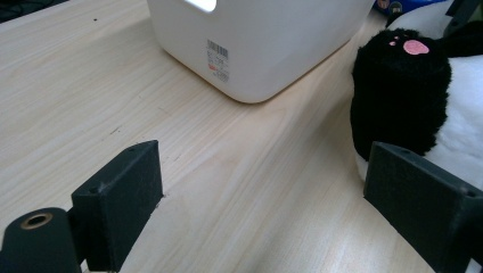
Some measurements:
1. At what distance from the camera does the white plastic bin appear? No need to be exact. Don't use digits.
Nineteen centimetres
